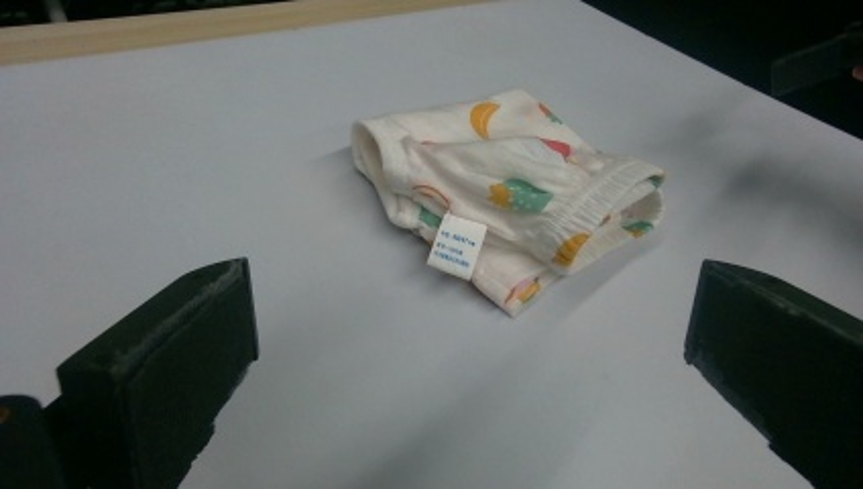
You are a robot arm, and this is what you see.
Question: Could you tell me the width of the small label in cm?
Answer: 2.0

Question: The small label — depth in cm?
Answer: 20.7

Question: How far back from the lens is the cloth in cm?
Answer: 21.3

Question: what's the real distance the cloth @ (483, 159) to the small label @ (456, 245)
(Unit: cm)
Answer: 4.4

